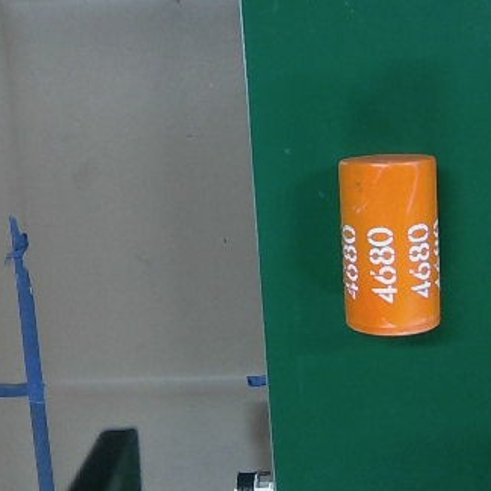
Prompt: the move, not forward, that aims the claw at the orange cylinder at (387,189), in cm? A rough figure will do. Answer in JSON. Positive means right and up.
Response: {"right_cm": 3, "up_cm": 4}

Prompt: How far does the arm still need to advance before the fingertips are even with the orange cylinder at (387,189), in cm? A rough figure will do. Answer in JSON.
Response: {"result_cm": 16}

